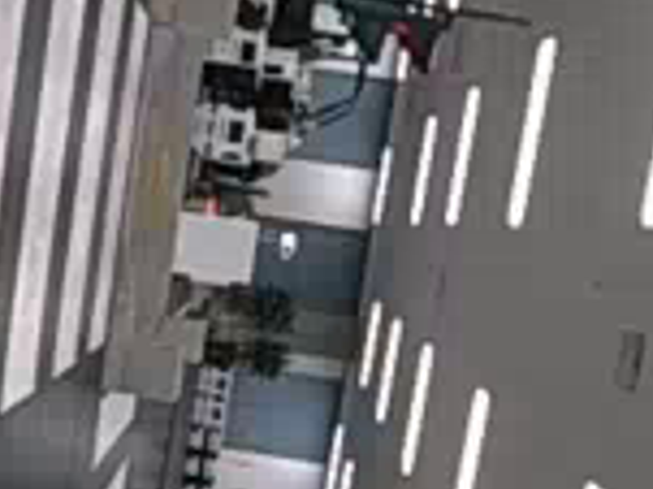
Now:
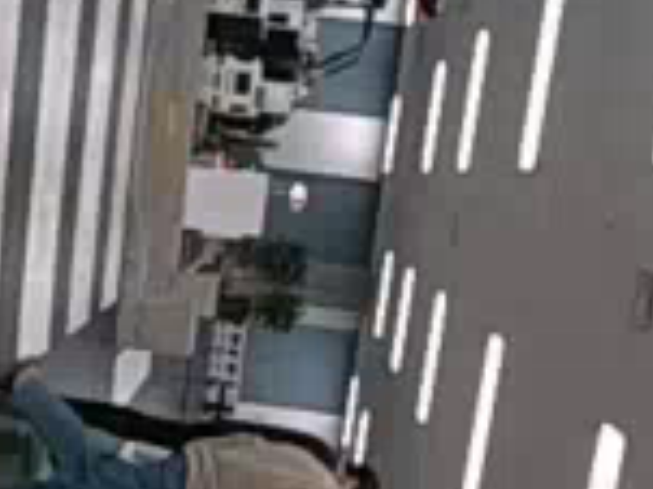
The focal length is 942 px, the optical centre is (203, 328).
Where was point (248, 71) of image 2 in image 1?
[242, 119]
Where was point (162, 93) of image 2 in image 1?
[156, 139]
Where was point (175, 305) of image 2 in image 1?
[161, 349]
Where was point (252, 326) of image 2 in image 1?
[239, 372]
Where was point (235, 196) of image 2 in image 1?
[225, 243]
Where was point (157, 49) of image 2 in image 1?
[153, 97]
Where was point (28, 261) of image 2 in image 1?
[16, 303]
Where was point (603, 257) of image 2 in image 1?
[589, 316]
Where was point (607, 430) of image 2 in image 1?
out of view
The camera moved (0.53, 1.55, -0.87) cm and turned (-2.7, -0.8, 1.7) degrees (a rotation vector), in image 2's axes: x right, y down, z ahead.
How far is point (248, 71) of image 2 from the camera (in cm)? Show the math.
In image 1: (242, 119)
Lens distortion: small
Without the rotation = (242, 119) rotated by (2.7, 0.8, -1.7) degrees = (249, 70)
Shift in x = 249 - 248 = 1 px, too small to triangulate
Estimated depth ≈ 903.0 cm
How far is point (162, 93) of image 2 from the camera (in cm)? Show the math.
In image 1: (156, 139)
Lens distortion: small
Without the rotation = (156, 139) rotated by (2.7, 0.8, -1.7) degrees = (162, 94)
Shift in y = 94 - 93 = 1 px, too small to triangulate
Estimated depth ≈ 695.6 cm
